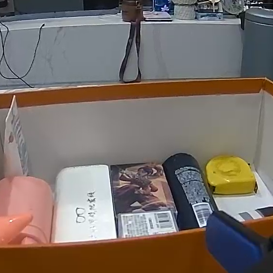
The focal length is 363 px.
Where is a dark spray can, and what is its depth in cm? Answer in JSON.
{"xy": [189, 188], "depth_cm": 32.8}
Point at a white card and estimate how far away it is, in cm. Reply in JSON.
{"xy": [16, 139], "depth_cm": 31.5}
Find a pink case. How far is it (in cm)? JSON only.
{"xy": [20, 203], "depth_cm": 28.9}
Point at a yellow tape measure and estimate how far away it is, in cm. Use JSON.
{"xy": [232, 181], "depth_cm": 35.2}
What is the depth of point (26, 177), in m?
0.320
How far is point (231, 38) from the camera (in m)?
1.720
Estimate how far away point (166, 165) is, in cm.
37.8
